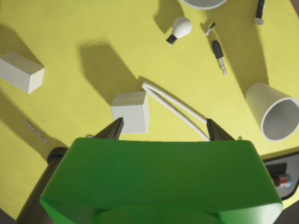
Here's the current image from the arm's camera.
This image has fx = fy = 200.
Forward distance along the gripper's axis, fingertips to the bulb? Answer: 12.2 cm from the fingertips.
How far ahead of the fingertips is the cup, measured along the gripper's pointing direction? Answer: 10.3 cm ahead.
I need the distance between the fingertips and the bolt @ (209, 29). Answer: Something like 16.6 cm.
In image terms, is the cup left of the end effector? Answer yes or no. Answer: no
